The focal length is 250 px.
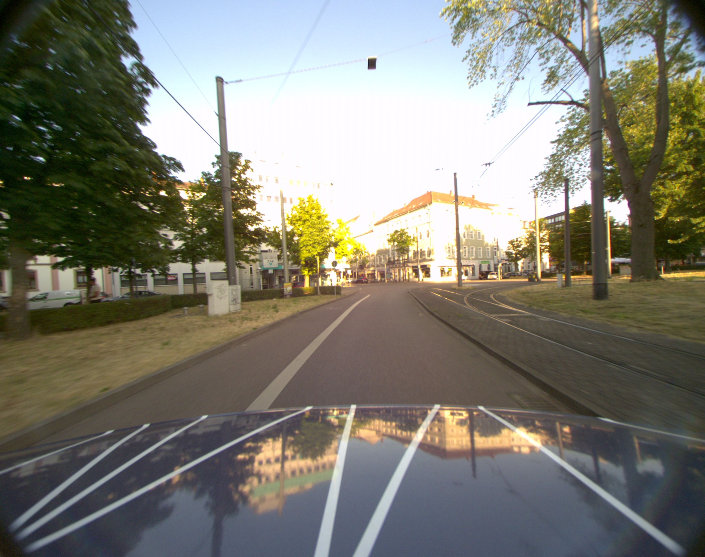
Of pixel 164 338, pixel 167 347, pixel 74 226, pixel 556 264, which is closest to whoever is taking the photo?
pixel 167 347

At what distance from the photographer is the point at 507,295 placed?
1586 centimetres

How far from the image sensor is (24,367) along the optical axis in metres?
4.67

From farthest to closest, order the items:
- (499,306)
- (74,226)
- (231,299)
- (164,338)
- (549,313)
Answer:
1. (499,306)
2. (231,299)
3. (549,313)
4. (74,226)
5. (164,338)

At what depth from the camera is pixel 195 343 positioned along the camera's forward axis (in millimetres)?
6212

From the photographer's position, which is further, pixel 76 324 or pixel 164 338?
pixel 76 324

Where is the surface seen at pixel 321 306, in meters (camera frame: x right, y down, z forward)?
(-1.90, 1.44, 14.30)

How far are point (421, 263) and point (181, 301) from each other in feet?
165

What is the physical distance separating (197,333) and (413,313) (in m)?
8.34

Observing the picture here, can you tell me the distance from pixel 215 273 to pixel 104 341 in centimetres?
3098

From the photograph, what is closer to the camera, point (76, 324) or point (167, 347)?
point (167, 347)

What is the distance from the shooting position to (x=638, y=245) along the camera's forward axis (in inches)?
439

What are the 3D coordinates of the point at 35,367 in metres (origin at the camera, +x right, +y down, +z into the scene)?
(-5.94, 1.62, 4.62)

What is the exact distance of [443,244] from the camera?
54527 millimetres

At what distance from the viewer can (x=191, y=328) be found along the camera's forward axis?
7.82m

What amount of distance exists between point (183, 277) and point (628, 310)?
4016 centimetres

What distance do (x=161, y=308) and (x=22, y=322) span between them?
4967 mm

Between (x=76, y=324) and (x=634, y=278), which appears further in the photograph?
(x=634, y=278)

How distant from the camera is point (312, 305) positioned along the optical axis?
47.6 ft

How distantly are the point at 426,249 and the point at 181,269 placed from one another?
4574 cm

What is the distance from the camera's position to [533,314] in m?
9.15

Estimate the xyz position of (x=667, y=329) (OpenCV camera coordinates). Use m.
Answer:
(7.29, 1.12, 5.76)

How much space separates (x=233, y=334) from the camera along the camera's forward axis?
283 inches
